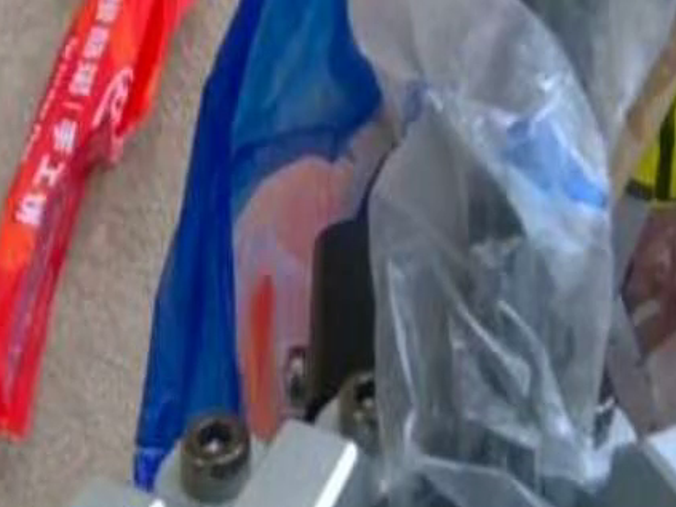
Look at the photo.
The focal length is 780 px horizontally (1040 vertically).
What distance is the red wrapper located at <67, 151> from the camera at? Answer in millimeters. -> Roughly 381 millimeters.
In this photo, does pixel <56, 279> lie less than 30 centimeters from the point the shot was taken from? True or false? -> False.
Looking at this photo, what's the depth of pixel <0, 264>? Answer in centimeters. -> Roughly 36.8 centimeters.
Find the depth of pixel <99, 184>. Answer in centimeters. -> Roughly 42.0 centimeters.
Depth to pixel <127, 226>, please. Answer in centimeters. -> Roughly 42.4 centimeters.
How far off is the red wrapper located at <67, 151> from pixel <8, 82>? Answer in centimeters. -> Roughly 5.2 centimeters.
